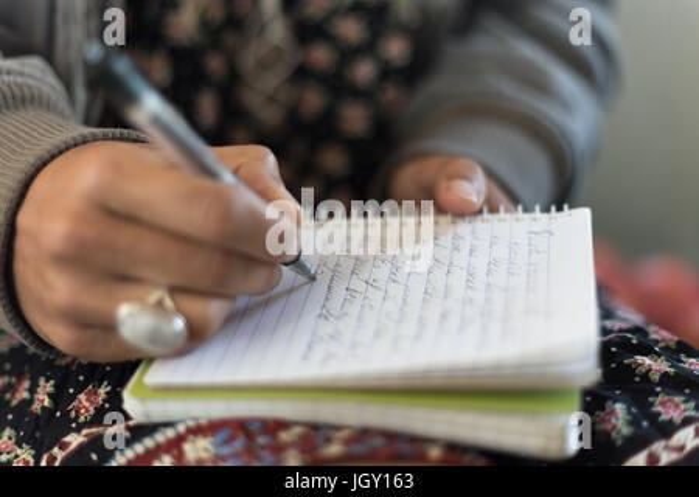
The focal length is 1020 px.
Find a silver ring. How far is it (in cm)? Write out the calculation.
Position in the image: (153, 325)
Opposite edges: (117, 312), (187, 336)
Size in pixels = √((187 - 117)² + (336 - 312)²) = 74 px
Actual size ≈ 2.3 cm
Depth = focal length × actual size / size in pixels = 1020 × 2.3 / 74 = 31.7 cm
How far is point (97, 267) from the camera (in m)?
0.326
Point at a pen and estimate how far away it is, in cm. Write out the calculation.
Position in the image: (162, 123)
Opposite edges: (87, 48), (314, 278)
Size in pixels = √((314 - 87)² + (278 - 48)²) = 323 px
Actual size ≈ 9.4 cm
Depth = focal length × actual size / size in pixels = 1020 × 9.4 / 323 = 29.7 cm
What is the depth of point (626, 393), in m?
0.352
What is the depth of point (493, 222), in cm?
39.6
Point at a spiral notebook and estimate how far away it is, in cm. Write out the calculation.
Position in the image: (413, 339)
Opposite edges: (129, 385), (595, 311)
Size in pixels = √((595 - 129)² + (385 - 311)²) = 472 px
Actual size ≈ 15.1 cm
Depth = focal length × actual size / size in pixels = 1020 × 15.1 / 472 = 32.6 cm
